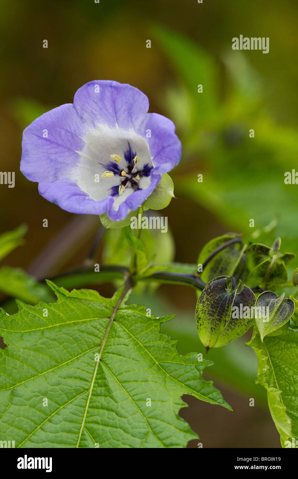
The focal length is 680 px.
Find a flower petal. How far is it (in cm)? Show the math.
Pixel: (52, 144)
Endpoints: (32, 180), (72, 105)
Span in pixels = sqrt((72 - 32)**2 + (180 - 105)**2) = 85 px
True span ~ 2.2 cm
Depth = focal length * true span / span in pixels = 680 * 2.2 / 85 = 17.6 cm
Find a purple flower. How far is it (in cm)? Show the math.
Pixel: (99, 151)
Endpoints: (20, 168), (175, 135)
Span in pixels = sqrt((175 - 20)**2 + (168 - 135)**2) = 158 px
True span ~ 4.2 cm
Depth = focal length * true span / span in pixels = 680 * 4.2 / 158 = 18.1 cm
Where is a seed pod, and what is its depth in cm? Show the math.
Pixel: (223, 312)
Endpoints: (207, 351), (235, 279)
Span in pixels = sqrt((235 - 207)**2 + (351 - 279)**2) = 77 px
True span ~ 2.0 cm
Depth = focal length * true span / span in pixels = 680 * 2.0 / 77 = 17.7 cm
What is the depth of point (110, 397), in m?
0.17
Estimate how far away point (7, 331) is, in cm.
17.9
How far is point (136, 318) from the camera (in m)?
0.18
